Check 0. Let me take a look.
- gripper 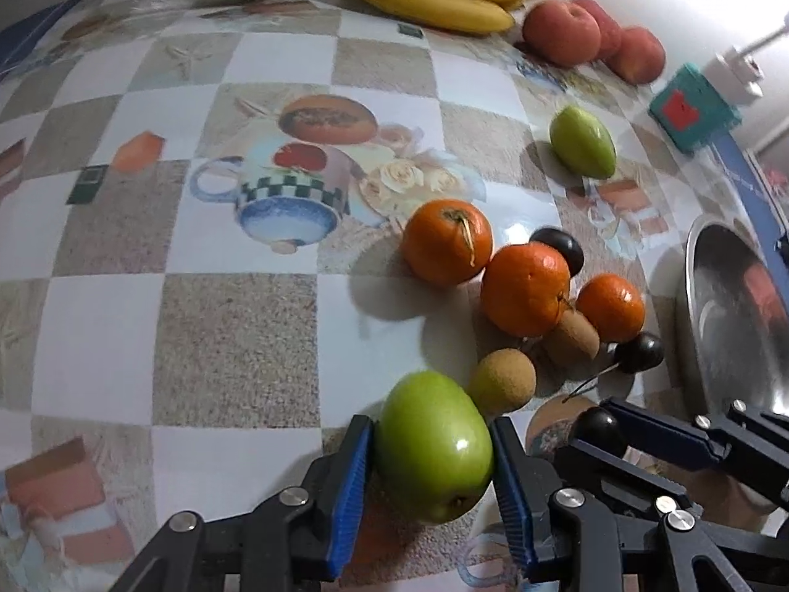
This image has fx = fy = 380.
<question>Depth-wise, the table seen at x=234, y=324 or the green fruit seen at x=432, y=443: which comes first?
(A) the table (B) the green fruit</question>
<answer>B</answer>
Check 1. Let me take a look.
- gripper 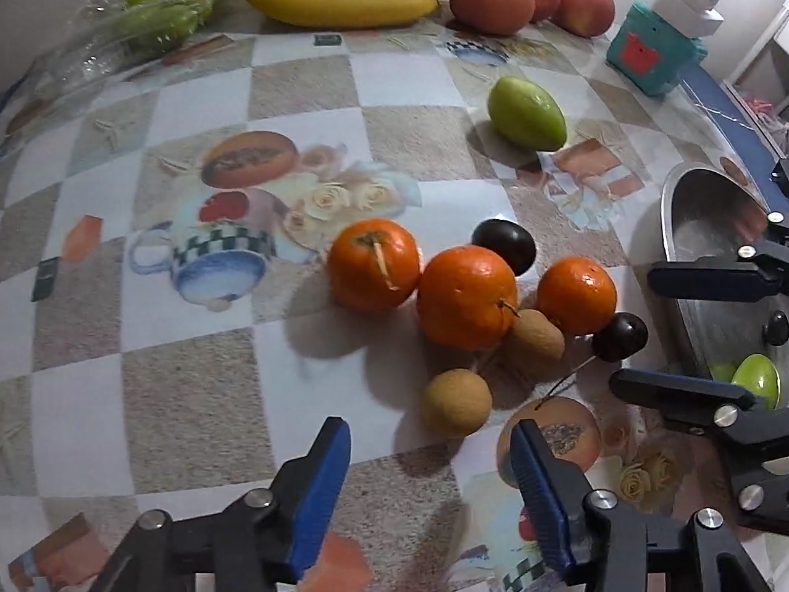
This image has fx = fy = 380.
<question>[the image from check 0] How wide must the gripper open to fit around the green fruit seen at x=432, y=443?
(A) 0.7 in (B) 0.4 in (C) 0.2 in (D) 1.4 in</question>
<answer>D</answer>
